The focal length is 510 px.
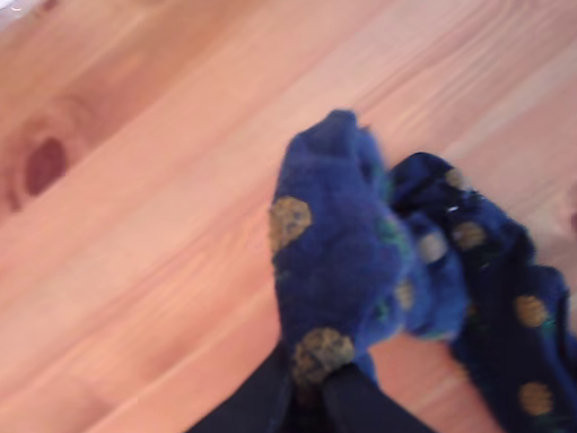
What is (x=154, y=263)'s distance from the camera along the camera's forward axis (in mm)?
310

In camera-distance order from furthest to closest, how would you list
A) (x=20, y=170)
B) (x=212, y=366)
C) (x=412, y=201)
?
(x=20, y=170)
(x=212, y=366)
(x=412, y=201)

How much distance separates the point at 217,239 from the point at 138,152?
7.4 cm

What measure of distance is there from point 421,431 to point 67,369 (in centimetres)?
28.9

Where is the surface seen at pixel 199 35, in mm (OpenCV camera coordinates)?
(-54, -109, 316)

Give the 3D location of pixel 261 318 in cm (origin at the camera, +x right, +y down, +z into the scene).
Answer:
(-1.6, 5.9, 29.6)

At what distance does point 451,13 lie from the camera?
0.947 feet

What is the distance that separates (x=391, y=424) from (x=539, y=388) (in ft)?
0.634

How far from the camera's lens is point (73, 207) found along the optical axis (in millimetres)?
323

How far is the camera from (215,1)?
12.42 inches

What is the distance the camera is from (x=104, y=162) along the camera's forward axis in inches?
12.65

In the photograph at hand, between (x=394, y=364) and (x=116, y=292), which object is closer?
(x=394, y=364)

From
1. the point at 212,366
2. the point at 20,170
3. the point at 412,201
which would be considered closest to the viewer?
the point at 412,201

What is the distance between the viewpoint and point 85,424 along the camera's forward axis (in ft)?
1.019

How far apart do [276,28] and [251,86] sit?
0.120 ft

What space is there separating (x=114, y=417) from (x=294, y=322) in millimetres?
246

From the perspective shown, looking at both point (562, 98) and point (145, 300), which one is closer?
point (562, 98)

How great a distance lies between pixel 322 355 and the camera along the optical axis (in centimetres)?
10.4

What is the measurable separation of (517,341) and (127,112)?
0.257m

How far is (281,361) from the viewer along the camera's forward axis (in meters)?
0.111

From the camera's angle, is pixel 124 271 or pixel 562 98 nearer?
pixel 562 98

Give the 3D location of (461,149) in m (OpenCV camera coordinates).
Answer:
(0.095, -0.036, 0.282)

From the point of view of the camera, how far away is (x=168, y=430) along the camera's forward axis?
0.300m
